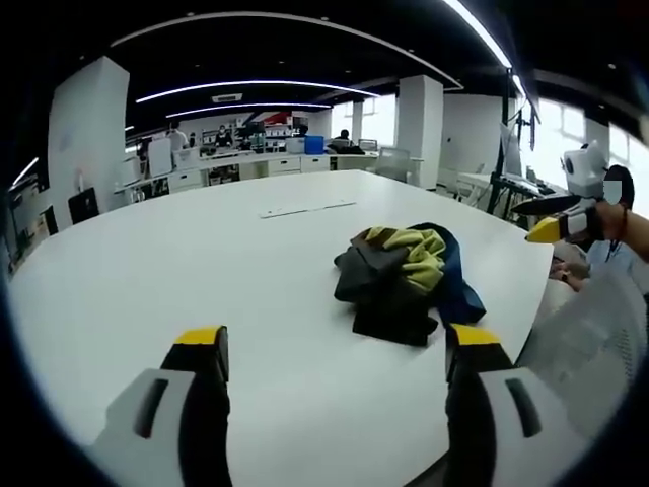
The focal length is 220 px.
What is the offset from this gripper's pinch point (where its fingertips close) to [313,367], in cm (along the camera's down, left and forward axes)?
(7.4, 1.7, 5.5)

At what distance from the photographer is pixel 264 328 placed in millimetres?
221

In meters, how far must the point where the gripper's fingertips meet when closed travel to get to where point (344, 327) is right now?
0.117

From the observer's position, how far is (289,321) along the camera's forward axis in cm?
23.4

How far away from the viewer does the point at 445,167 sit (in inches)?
183.36

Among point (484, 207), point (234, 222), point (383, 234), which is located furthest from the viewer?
point (484, 207)

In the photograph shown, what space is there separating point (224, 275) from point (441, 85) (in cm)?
550.1

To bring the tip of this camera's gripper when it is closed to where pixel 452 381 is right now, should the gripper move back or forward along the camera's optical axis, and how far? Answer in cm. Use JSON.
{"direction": "back", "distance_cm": 5.5}

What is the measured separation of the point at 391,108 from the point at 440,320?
6198 mm

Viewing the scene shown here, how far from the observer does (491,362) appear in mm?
60

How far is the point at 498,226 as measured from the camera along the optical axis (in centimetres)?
54.0

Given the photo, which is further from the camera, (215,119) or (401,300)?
(215,119)

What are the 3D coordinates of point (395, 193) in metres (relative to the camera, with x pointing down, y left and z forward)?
(-0.182, -0.245, 0.820)

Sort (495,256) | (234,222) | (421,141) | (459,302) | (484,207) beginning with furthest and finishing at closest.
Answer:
1. (421,141)
2. (484,207)
3. (234,222)
4. (495,256)
5. (459,302)

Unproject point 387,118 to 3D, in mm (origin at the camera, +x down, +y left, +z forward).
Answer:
(-3357, -1481, 5167)

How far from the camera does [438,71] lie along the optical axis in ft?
9.591

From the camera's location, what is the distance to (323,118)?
21.407ft

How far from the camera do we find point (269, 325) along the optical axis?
22.6 centimetres

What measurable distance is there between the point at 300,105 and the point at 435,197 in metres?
6.870

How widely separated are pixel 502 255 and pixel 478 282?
16.8 cm

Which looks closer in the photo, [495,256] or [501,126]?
[495,256]

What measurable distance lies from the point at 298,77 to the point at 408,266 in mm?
5728

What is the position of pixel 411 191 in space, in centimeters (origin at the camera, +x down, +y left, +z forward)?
(-20.6, -33.1, 87.2)

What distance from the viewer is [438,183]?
189.30 inches

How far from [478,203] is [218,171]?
4.894 meters

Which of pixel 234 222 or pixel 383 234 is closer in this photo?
pixel 383 234

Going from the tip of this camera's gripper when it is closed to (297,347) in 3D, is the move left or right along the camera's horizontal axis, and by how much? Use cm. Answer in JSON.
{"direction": "left", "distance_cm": 3.6}
